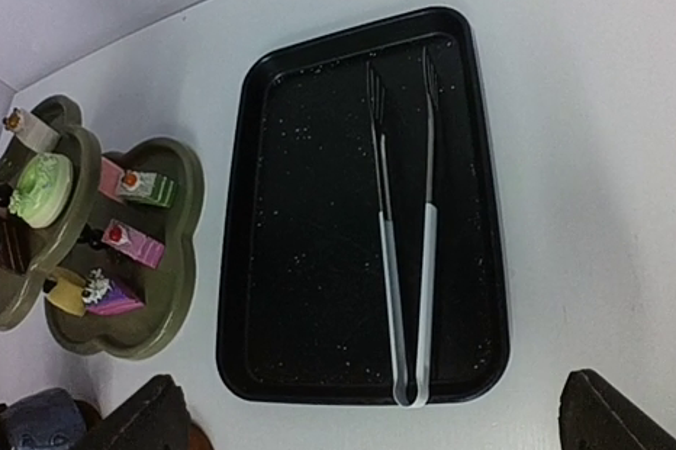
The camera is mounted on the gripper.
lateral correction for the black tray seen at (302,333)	left
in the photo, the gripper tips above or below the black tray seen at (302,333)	below
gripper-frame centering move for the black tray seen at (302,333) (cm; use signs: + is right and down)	[-5.9, 21.9]
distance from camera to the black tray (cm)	39.3
